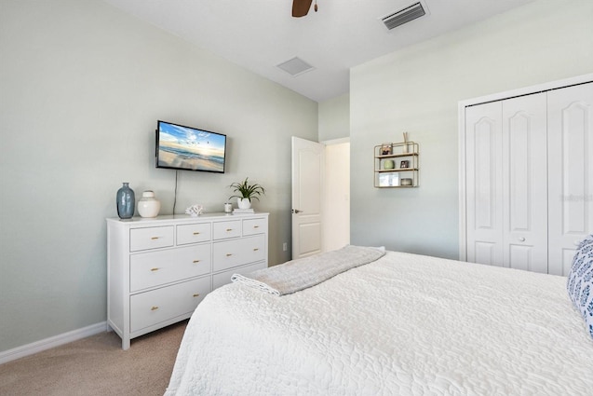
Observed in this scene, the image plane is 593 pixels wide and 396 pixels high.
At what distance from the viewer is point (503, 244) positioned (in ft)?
7.89

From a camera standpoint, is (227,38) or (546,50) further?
(227,38)

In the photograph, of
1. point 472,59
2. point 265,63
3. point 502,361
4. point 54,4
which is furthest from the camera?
point 265,63

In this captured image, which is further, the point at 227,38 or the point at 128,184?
the point at 227,38

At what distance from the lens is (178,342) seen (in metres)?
2.09

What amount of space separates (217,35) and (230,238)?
2076 mm

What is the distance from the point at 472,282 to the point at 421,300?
0.44m

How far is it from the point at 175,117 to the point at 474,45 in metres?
3.04

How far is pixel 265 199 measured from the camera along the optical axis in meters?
3.72

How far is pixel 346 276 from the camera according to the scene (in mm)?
1519

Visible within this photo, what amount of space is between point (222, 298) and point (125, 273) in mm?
1233

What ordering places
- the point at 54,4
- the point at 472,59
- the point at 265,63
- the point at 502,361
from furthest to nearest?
the point at 265,63 > the point at 472,59 > the point at 54,4 > the point at 502,361

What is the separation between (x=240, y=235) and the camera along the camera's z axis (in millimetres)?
2720

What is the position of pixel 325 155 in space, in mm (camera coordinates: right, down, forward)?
(488, -727, 4519)

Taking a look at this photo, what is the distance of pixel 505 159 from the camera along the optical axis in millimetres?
2382

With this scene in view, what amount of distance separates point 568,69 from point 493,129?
0.63 m

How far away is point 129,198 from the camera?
2.23 m

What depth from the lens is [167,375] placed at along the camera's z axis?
5.63 feet

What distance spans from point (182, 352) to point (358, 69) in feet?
11.2

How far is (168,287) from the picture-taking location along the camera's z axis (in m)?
2.20

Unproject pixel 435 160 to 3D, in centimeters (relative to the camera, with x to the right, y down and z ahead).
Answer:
(144, -39, 277)

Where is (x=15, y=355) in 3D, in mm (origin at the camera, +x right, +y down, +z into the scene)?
(-1975, 1105, 1874)

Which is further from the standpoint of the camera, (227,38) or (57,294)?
(227,38)
